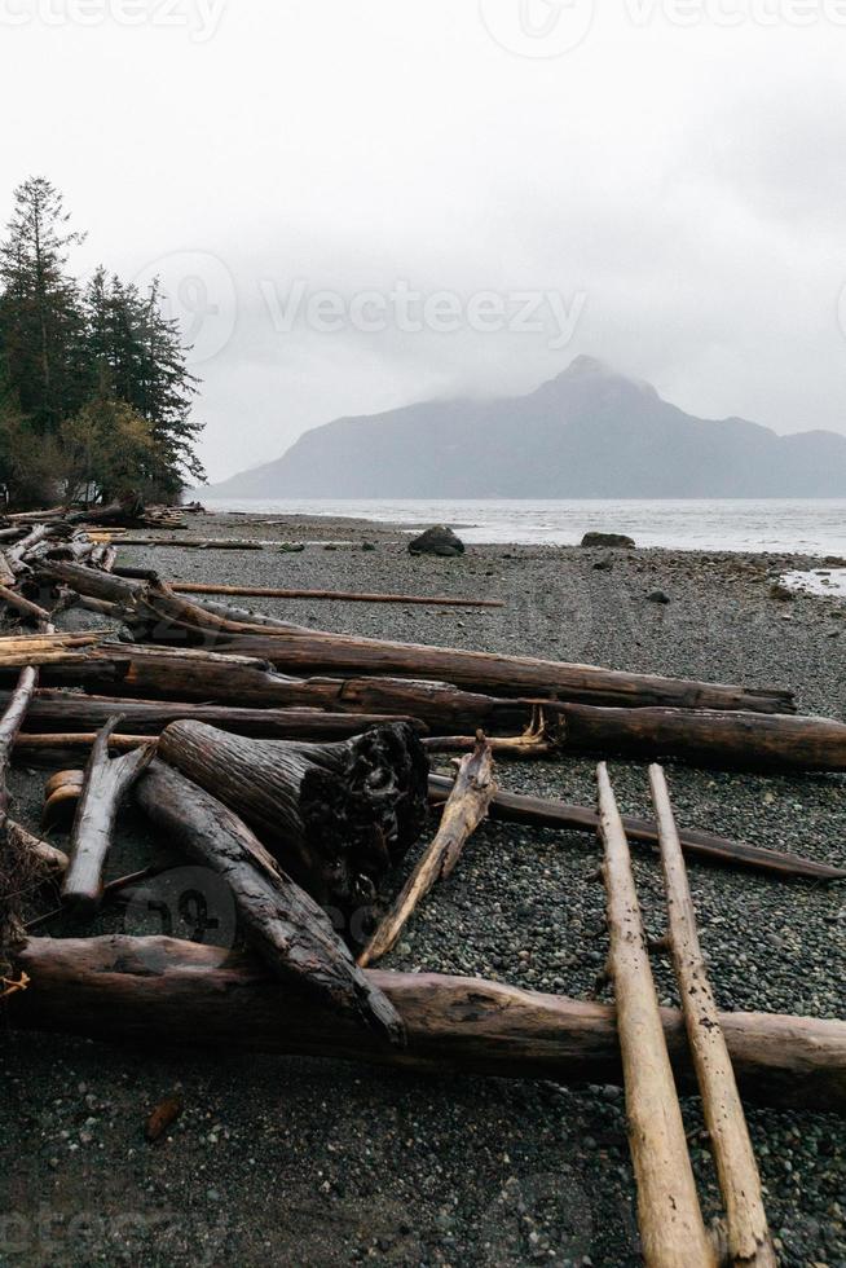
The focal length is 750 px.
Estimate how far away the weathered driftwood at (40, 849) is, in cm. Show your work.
Opposite edges: (6, 828), (67, 866)
True span ≈ 32.4 cm
Span in pixels = √((67 - 6)² + (866 - 828)²) = 72 px
Depth = focal length × true span / span in pixels = 750 × 32.4 / 72 = 337.5 cm
